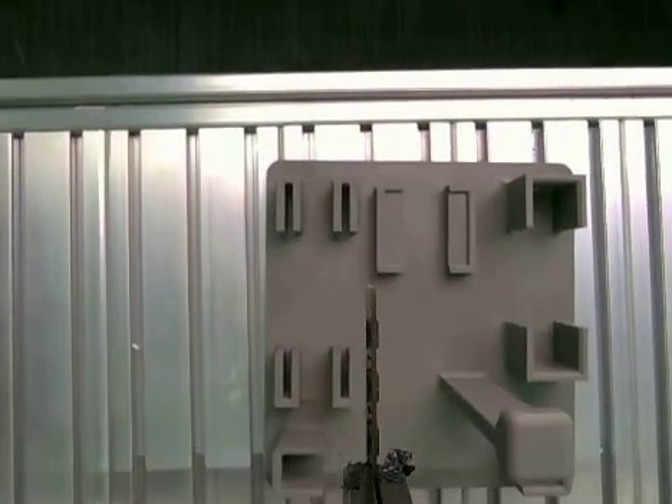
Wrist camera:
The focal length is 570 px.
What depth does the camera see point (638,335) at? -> Roughly 388 mm
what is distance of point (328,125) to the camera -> Roughly 389 mm
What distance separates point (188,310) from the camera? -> Roughly 382 mm
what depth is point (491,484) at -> Roughly 377 mm
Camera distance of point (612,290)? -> Roughly 388 mm
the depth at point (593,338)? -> Roughly 387 mm
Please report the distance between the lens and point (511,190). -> Roughly 368 mm
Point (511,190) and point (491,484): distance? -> Roughly 196 mm
